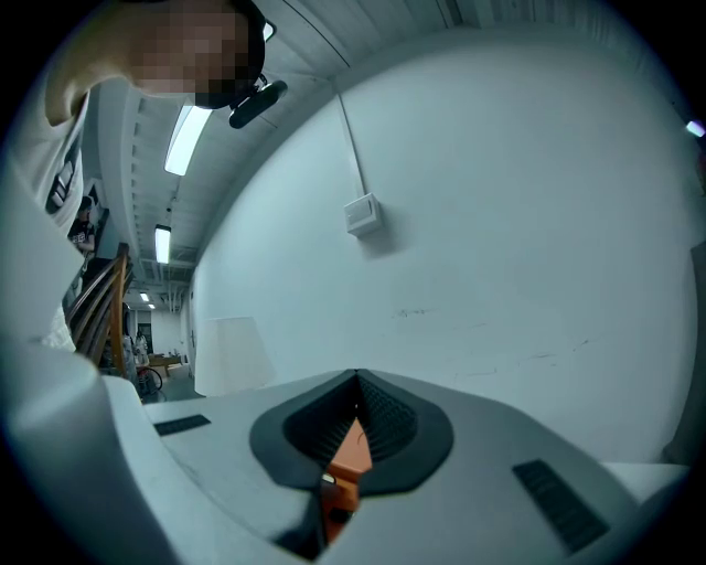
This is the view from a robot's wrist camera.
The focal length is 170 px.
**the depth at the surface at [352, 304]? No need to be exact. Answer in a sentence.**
From the lens, the surface at [352, 304] is about 44 cm away.

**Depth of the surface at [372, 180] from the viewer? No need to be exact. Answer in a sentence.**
From the viewpoint of this photo, the surface at [372, 180] is 43 cm away.

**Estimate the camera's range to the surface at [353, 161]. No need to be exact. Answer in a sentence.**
The surface at [353, 161] lies at roughly 47 cm from the camera.

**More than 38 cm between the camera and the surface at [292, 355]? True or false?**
True.

